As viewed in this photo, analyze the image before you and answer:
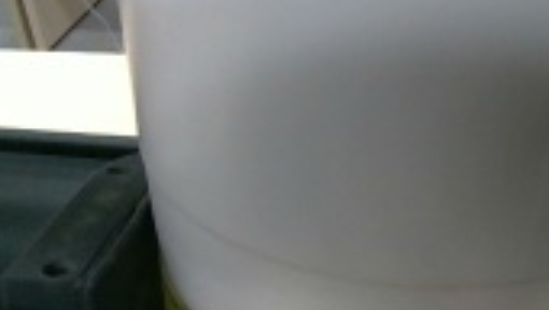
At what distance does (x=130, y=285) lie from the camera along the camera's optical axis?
0.076 metres

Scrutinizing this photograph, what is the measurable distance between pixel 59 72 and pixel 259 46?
320 mm

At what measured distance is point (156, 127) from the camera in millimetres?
54

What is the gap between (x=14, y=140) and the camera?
0.895 feet

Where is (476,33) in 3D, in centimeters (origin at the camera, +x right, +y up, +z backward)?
(1.1, 0.7, -3.8)

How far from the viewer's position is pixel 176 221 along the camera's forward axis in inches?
2.30

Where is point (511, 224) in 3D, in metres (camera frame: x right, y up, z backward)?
(0.016, -0.005, -0.045)

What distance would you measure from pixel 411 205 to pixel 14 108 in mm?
302

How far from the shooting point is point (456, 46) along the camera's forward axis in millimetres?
38

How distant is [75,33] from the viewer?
6.155 ft

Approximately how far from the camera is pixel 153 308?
84 millimetres

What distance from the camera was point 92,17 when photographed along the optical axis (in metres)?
1.948

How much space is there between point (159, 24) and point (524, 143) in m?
0.025

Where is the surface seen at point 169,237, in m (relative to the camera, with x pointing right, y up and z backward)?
(-0.009, -0.007, -0.062)

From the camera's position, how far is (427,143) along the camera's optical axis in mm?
42
